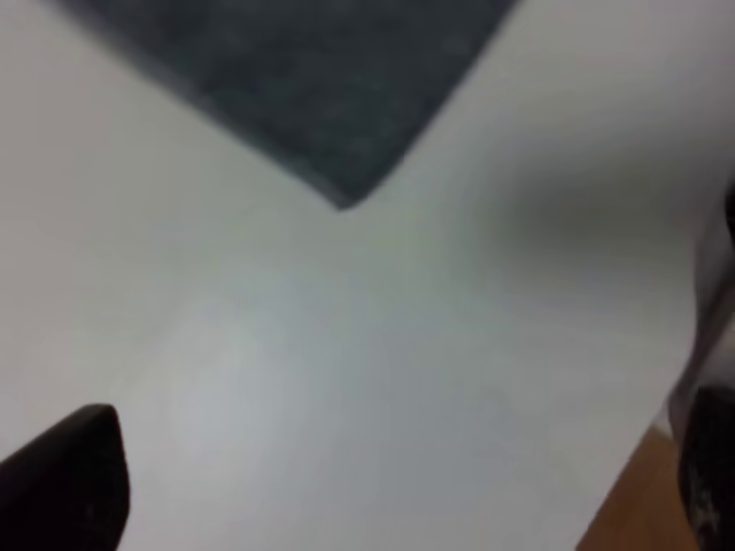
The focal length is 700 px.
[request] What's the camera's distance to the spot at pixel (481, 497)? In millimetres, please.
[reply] 286 mm
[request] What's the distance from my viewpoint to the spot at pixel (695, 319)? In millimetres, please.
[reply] 272 mm
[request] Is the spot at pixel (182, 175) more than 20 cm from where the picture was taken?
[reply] yep
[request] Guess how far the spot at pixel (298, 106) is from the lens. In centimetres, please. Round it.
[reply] 28 cm
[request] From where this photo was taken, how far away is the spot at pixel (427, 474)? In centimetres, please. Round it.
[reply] 29 cm
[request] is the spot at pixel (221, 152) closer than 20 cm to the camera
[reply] nope
